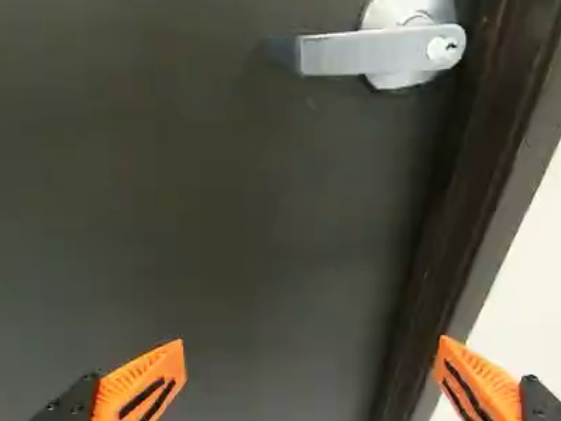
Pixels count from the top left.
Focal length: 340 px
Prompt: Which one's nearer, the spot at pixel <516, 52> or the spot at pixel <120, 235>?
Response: The spot at pixel <516, 52>.

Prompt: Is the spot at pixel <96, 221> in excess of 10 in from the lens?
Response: Yes.

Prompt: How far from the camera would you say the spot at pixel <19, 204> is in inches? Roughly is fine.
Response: 13 in.

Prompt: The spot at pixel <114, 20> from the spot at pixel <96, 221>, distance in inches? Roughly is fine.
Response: 7 in.

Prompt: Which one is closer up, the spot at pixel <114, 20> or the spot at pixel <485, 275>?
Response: The spot at pixel <114, 20>.

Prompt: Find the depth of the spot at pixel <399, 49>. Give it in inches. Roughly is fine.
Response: 10 in.

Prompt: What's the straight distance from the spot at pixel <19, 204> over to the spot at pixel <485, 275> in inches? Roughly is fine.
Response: 18 in.

